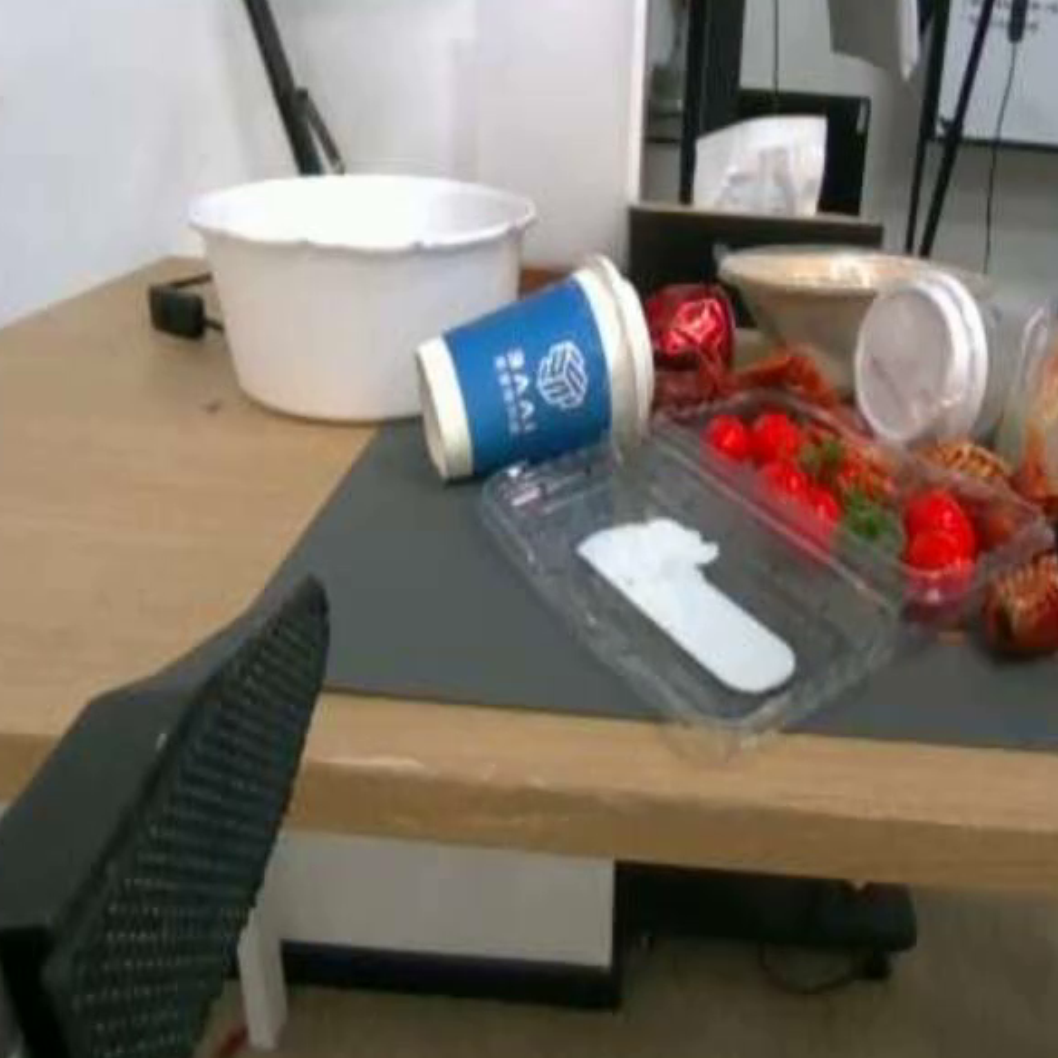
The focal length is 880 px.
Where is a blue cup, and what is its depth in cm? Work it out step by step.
Position in the image: (549, 375)
Edges: (421, 391), (649, 343)
Span in pixels = √((649 − 421)² + (391 − 343)²) = 233 px
Physical span ≈ 12.1 cm
Depth = focal length × physical span / span in pixels = 880 × 12.1 / 233 = 45.7 cm
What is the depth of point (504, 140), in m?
0.802
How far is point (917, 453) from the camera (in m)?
0.467
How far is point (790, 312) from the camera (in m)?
0.583
